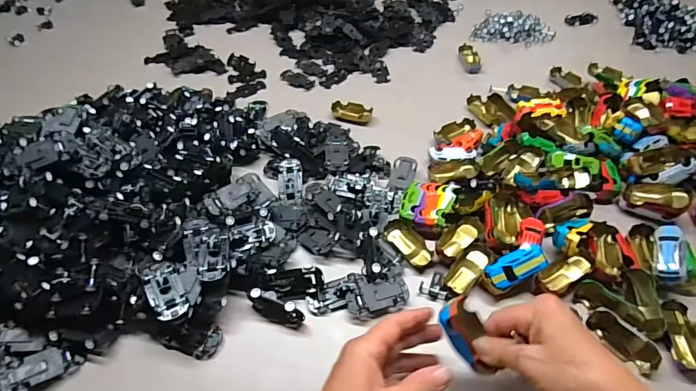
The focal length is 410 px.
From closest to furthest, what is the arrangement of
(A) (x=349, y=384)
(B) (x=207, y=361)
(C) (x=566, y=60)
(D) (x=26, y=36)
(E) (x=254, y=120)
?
(A) (x=349, y=384) < (B) (x=207, y=361) < (E) (x=254, y=120) < (C) (x=566, y=60) < (D) (x=26, y=36)

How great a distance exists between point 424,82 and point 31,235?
563 mm

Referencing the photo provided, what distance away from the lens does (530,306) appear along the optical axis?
317 millimetres

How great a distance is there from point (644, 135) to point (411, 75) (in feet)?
1.155

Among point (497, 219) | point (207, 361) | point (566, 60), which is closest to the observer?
point (207, 361)

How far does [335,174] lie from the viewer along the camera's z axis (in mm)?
541

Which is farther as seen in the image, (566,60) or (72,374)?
(566,60)

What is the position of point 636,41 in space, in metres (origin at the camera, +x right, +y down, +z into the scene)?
(0.531, -0.283, 0.729)

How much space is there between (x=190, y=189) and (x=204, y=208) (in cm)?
2.8

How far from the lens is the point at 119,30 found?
850 mm

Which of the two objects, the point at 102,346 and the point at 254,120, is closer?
the point at 102,346

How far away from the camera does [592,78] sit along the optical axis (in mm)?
652

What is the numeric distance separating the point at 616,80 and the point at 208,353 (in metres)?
0.677

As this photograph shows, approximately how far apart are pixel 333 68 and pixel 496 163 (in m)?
0.333

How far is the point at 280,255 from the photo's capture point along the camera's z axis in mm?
459

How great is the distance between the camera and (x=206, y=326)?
0.432 meters

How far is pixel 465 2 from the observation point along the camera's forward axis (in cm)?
85.2

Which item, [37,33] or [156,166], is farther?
[37,33]

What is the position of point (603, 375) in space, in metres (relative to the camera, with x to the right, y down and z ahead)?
(0.168, 0.118, 0.269)

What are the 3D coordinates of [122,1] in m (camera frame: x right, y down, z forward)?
(-0.501, -0.432, 0.923)

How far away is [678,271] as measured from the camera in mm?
403

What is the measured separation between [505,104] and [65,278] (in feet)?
1.944

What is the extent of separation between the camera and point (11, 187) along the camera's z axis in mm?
447
